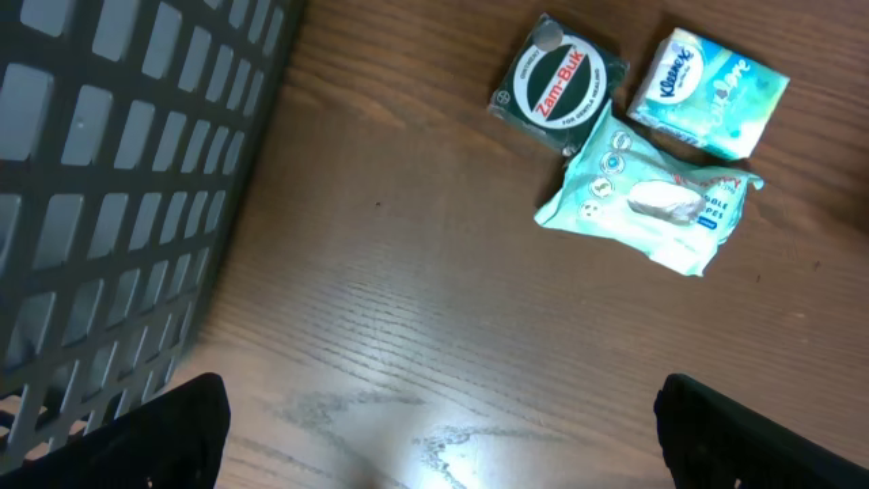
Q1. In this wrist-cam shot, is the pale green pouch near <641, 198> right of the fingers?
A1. Yes.

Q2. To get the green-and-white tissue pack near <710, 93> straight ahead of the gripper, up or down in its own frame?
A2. Up.

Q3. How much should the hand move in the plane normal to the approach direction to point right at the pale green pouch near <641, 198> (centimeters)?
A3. Right: 12.6 cm, then down: 2.2 cm.

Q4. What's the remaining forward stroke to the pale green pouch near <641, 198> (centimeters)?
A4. 18.7 cm.

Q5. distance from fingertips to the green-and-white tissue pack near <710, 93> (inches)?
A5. 10.3 in.

